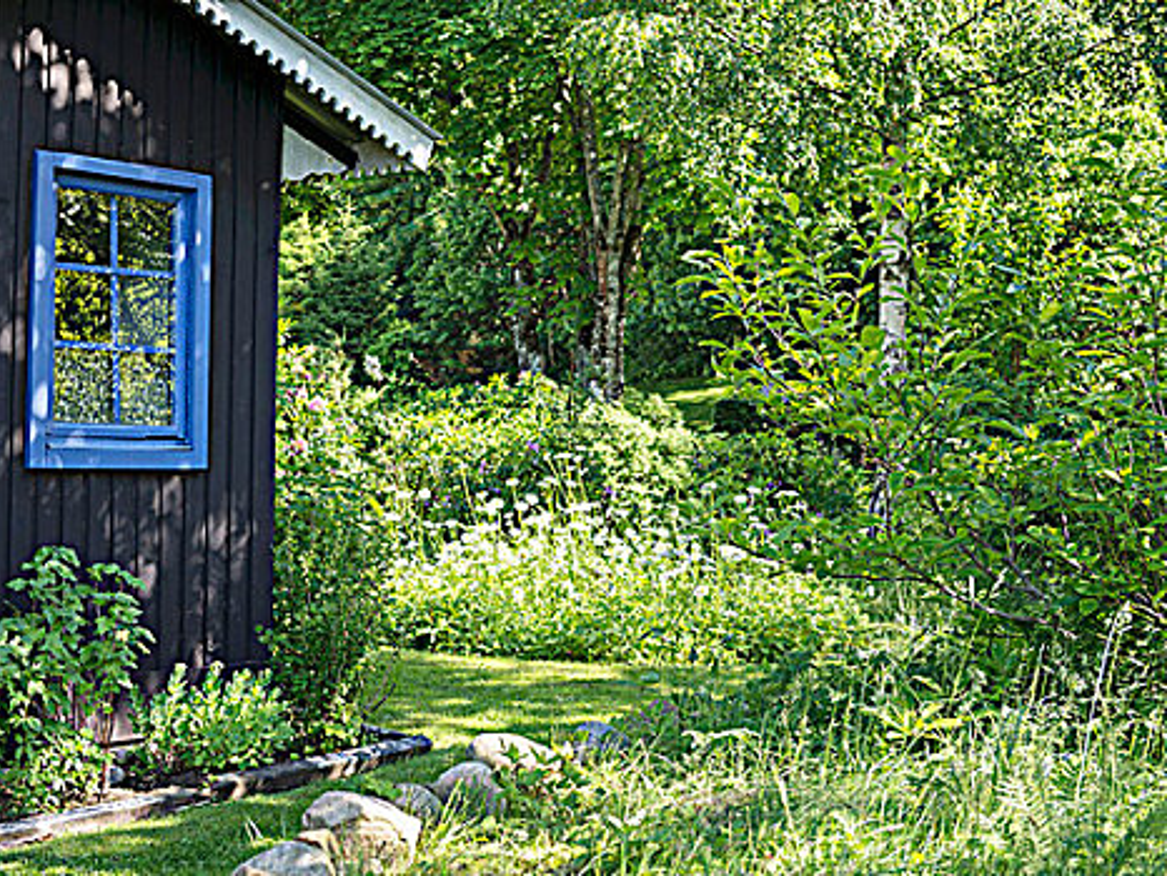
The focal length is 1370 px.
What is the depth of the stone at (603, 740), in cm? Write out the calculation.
Opposite edges: (572, 741), (628, 741)
True size ≈ 23.3 cm
Apparent size = 628 − 572 = 56 px
Distance from the camera = focal length × true size ÷ apparent size = 1370 × 23.3 ÷ 56 = 570.0 cm
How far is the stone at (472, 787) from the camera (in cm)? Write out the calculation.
Opposite edges: (431, 788), (502, 788)
True size ≈ 26.8 cm
Apparent size = 502 − 431 = 71 px
Distance from the camera = focal length × true size ÷ apparent size = 1370 × 26.8 ÷ 71 = 517.1 cm
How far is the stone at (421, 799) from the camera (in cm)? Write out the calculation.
Opposite edges: (395, 788), (441, 812)
True size ≈ 18.6 cm
Apparent size = √((441 − 395)² + (812 − 788)²) = 52 px
Distance from the camera = focal length × true size ÷ apparent size = 1370 × 18.6 ÷ 52 = 490.0 cm
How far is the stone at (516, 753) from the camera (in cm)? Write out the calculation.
Opposite edges: (466, 751), (554, 751)
True size ≈ 36.9 cm
Apparent size = 554 − 466 = 88 px
Distance from the camera = focal length × true size ÷ apparent size = 1370 × 36.9 ÷ 88 = 574.5 cm
